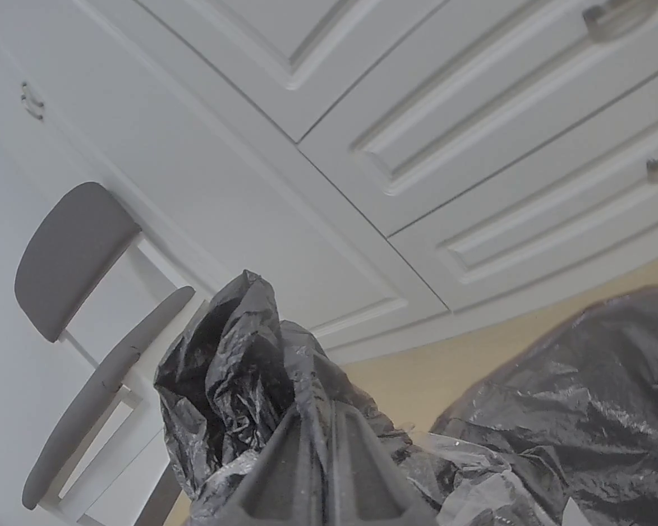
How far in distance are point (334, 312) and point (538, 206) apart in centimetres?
41.3

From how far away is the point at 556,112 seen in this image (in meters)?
0.24

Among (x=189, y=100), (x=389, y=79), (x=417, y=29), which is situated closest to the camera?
(x=417, y=29)

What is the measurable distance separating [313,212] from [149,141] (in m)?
0.33

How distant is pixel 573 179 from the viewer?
27.6 cm

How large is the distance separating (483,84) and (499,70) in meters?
0.02

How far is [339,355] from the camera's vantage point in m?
0.72

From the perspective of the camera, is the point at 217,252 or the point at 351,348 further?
the point at 351,348

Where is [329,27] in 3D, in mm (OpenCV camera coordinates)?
(2, -255, 260)

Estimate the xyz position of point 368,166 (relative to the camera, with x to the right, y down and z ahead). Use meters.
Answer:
(0.052, -0.123, 0.360)

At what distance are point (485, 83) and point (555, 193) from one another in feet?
0.52

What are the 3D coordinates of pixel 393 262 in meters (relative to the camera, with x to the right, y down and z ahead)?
(0.102, 0.000, 0.456)

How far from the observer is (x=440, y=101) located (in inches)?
10.98

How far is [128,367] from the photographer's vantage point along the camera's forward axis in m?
0.25

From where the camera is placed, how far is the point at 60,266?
1.655 ft

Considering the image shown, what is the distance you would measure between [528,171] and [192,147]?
18.99 inches

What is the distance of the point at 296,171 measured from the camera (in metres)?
0.40

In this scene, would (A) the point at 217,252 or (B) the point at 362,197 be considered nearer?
(B) the point at 362,197

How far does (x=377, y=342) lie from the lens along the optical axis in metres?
0.63

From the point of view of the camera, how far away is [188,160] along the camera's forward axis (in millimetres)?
448

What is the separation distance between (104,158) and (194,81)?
1.154ft

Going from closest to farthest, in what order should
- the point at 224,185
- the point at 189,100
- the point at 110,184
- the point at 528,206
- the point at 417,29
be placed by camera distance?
the point at 417,29 < the point at 528,206 < the point at 189,100 < the point at 224,185 < the point at 110,184

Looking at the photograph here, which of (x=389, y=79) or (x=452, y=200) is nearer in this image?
(x=389, y=79)
